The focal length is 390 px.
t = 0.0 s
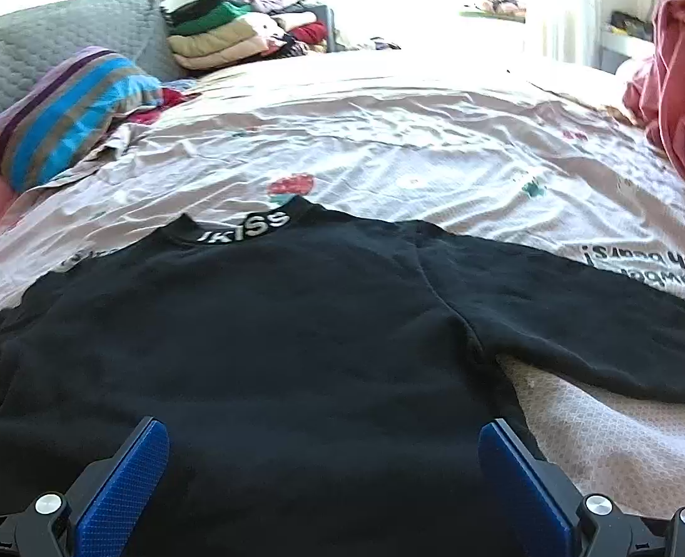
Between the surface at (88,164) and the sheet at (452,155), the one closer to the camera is the sheet at (452,155).
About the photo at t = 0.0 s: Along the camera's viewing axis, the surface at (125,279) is 0.330m out.
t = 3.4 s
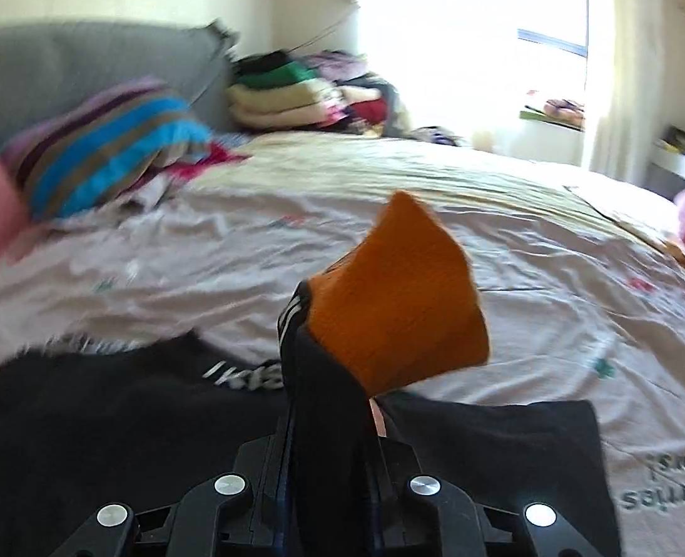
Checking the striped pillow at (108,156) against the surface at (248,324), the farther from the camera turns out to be the striped pillow at (108,156).
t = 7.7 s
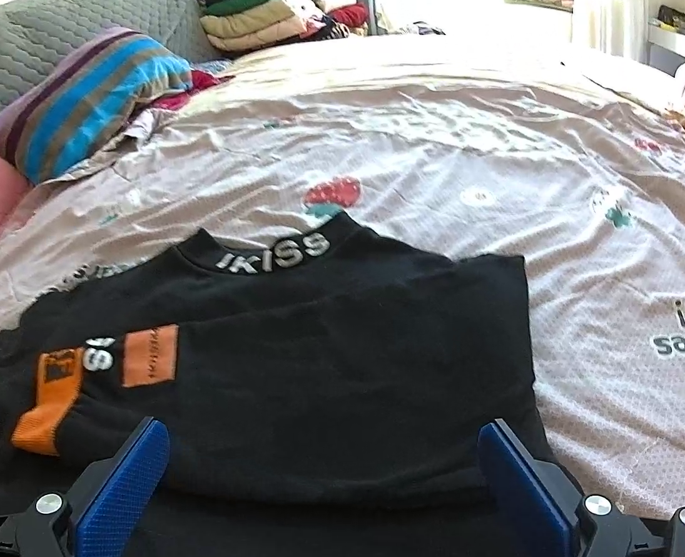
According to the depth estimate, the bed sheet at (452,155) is 0.417m from the camera.
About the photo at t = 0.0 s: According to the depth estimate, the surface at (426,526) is 0.142m from the camera.
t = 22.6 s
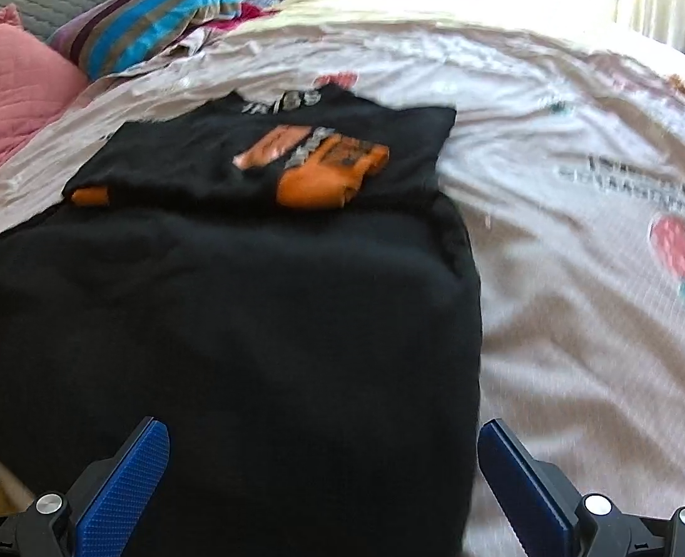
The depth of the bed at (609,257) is 0.213m.
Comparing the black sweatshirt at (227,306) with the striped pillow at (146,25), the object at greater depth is the striped pillow.
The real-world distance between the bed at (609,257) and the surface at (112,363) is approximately 0.312m.
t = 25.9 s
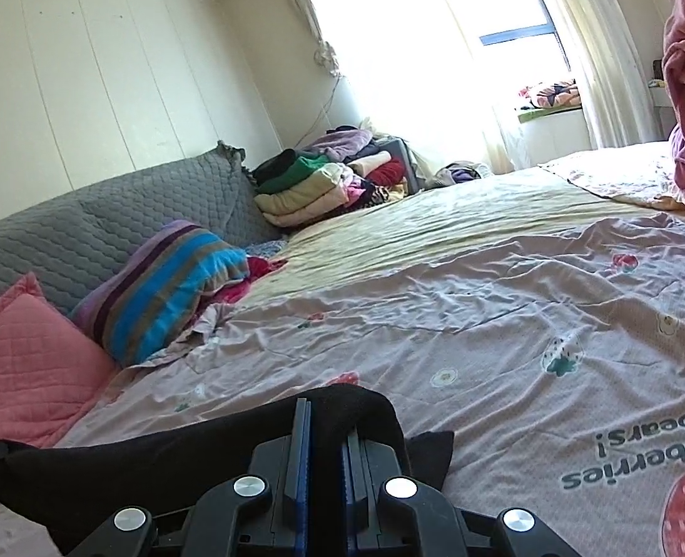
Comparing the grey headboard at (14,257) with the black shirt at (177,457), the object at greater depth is the grey headboard.
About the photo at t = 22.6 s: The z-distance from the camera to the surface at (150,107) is 0.513m.
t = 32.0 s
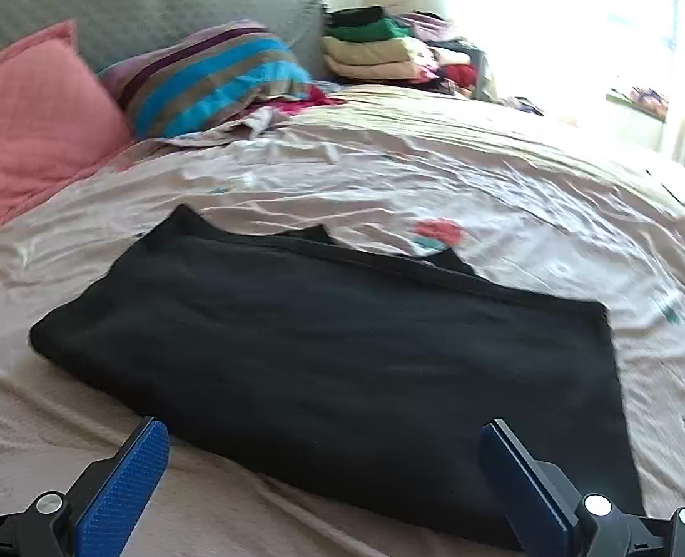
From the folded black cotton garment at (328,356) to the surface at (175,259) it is 0.173m.
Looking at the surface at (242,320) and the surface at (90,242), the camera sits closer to the surface at (242,320).
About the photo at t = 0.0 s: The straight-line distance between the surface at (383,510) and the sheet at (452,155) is 0.450m.
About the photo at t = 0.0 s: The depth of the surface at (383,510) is 0.151m.
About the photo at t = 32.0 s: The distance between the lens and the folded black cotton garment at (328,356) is 0.240m.
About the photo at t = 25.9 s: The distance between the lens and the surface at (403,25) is 2.351m.
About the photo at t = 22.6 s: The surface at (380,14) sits 0.867m from the camera.
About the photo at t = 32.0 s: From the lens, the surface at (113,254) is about 0.370m away.
